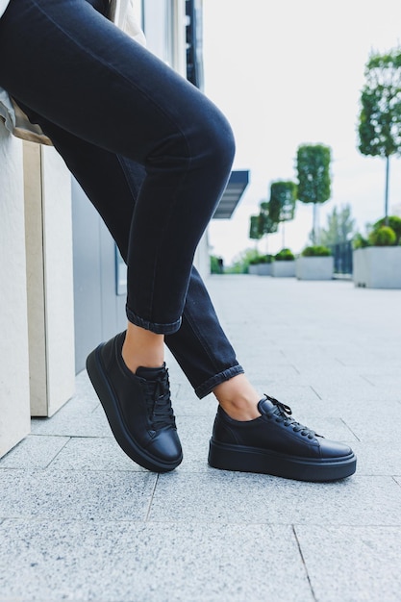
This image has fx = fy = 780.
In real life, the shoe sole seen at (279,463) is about 0.29 m long.
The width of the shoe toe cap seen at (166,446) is 0.07 m.
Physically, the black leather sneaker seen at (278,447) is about 0.29 m in length.
